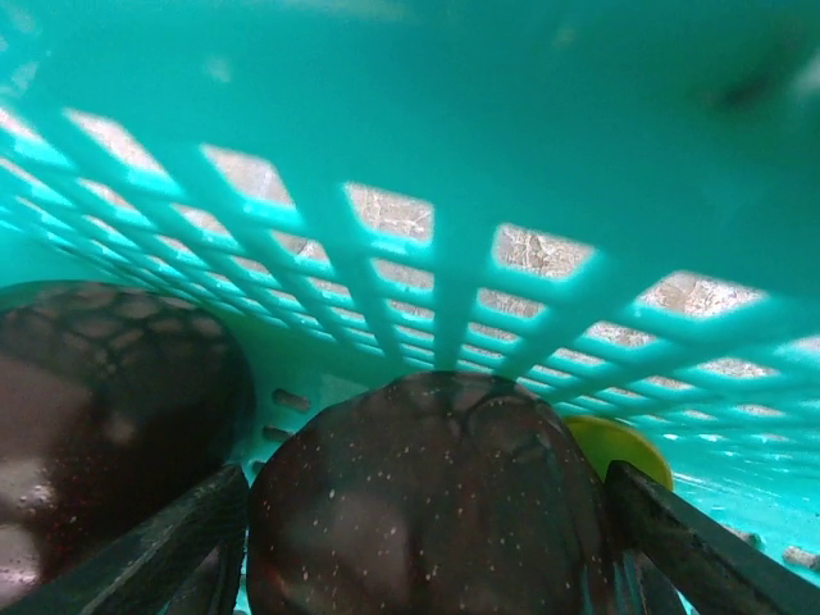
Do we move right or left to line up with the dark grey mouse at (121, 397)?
Not found.
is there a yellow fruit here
Yes.
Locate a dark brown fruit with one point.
(424, 538)
